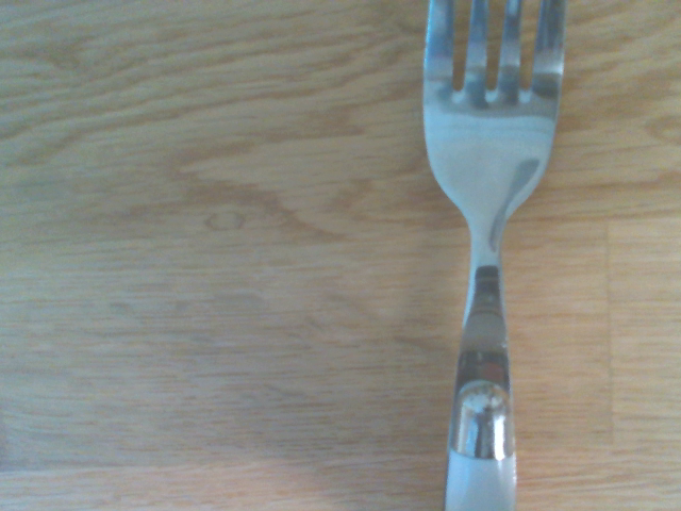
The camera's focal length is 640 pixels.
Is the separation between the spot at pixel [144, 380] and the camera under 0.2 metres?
Yes.
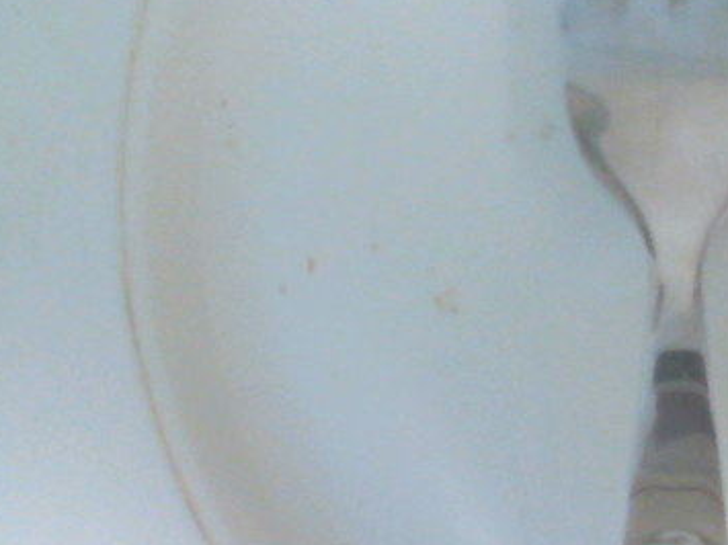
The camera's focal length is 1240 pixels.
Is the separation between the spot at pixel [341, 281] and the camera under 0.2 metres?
Yes.
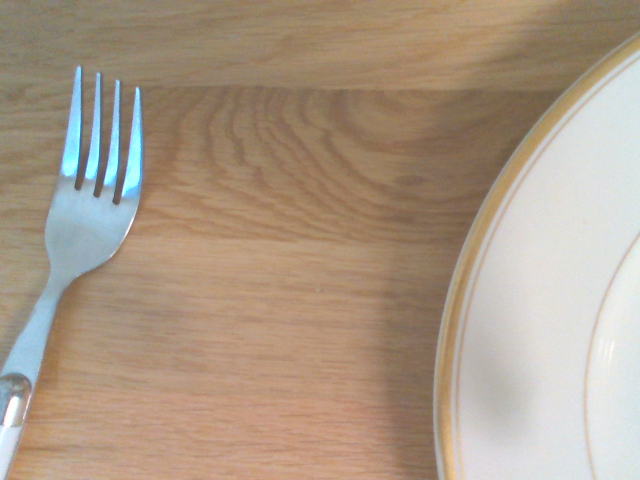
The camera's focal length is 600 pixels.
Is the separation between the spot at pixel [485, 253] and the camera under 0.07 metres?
No.
